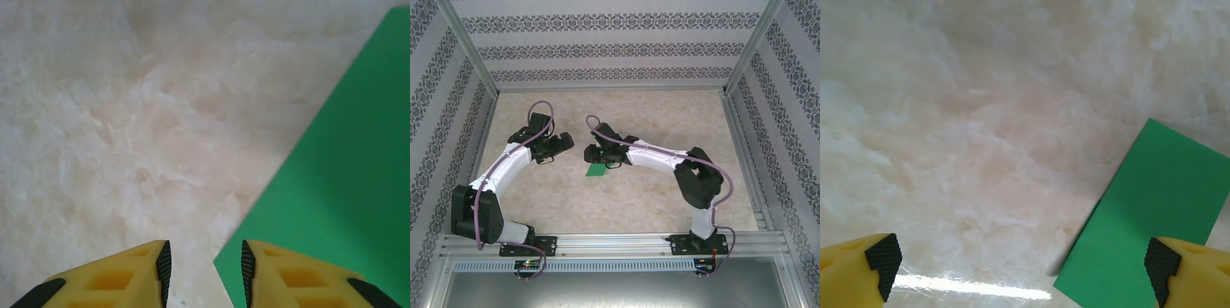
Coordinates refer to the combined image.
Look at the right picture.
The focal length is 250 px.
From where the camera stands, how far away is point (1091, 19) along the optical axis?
0.228 metres

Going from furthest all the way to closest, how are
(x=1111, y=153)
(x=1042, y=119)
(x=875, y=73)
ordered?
(x=1111, y=153)
(x=1042, y=119)
(x=875, y=73)

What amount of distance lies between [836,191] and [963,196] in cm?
8.6

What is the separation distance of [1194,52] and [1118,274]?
248 millimetres

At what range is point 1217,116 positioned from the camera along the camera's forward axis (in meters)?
0.294

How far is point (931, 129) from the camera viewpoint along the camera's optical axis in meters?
0.189

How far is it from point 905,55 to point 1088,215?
206 mm

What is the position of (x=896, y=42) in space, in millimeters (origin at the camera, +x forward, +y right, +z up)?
(177, -88, 81)

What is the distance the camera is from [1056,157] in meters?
0.226

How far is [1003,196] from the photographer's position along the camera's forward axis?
0.212 meters

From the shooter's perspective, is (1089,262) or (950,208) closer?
(950,208)

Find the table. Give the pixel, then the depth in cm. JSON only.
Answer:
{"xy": [1146, 218], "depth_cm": 23.9}

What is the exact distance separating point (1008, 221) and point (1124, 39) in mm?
203

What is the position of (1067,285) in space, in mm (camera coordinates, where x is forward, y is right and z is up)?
(224, 41, -115)

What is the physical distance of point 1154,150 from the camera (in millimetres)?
255

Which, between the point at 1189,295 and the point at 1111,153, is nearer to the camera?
the point at 1189,295

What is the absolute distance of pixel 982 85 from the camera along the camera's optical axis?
199mm

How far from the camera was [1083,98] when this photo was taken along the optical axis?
0.231m
